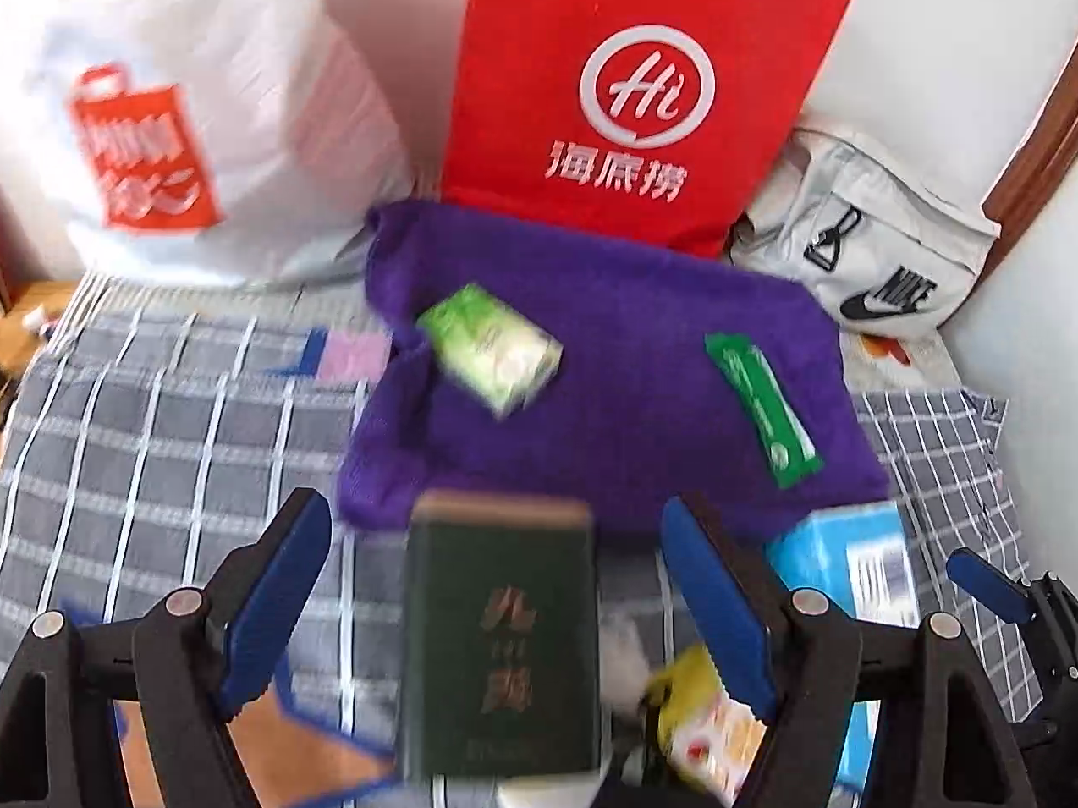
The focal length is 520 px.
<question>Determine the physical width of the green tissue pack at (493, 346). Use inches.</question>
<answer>3.1 in wide.</answer>
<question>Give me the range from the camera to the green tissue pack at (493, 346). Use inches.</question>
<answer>Depth: 11.6 in.</answer>
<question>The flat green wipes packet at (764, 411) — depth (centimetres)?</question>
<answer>I'd say 34.0 cm.</answer>
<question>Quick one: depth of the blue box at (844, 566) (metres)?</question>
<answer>That's 0.223 m.</answer>
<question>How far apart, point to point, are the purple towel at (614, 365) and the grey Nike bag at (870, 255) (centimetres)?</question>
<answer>My estimate is 26.1 cm.</answer>
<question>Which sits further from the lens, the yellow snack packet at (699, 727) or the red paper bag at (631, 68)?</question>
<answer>The farther one is the red paper bag.</answer>
